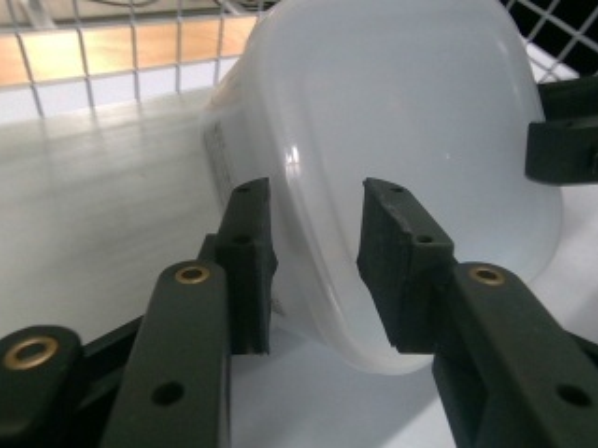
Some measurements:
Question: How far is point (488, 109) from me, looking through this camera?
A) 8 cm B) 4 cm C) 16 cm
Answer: C)

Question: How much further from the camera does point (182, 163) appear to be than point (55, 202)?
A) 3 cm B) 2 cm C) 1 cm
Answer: A)

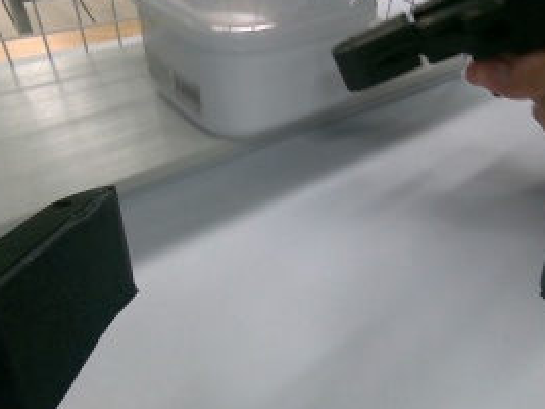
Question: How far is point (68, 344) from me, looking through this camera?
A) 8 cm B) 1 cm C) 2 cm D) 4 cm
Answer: A)

